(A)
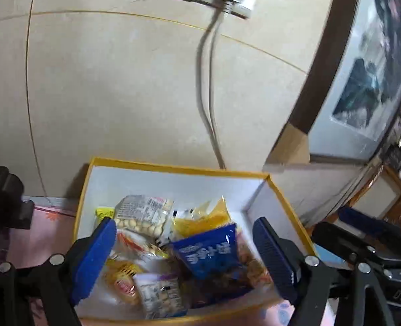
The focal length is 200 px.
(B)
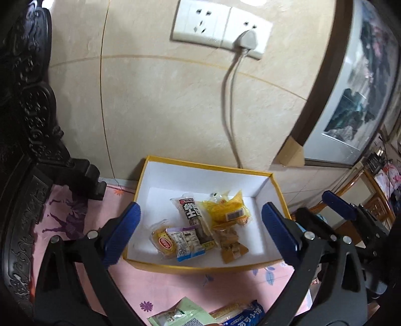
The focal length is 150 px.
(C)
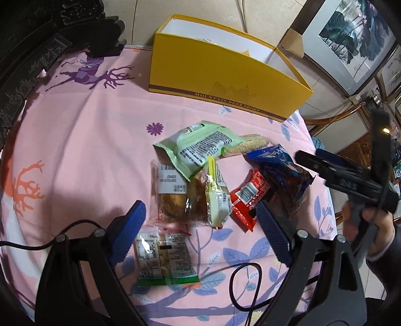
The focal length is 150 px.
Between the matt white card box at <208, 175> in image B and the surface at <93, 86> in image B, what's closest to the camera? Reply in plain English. The surface at <93, 86> in image B is closer to the camera.
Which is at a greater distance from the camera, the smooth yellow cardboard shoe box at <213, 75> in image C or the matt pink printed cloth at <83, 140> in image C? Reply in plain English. The more distant is the smooth yellow cardboard shoe box.
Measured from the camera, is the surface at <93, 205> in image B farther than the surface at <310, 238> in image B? yes
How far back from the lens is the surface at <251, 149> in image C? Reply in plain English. Its depth is about 24.4 centimetres.
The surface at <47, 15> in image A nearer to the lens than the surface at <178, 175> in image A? yes
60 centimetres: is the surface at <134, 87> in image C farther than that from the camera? no
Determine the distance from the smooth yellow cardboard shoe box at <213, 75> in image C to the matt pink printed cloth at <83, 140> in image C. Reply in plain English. Best guess: 23.3 centimetres.
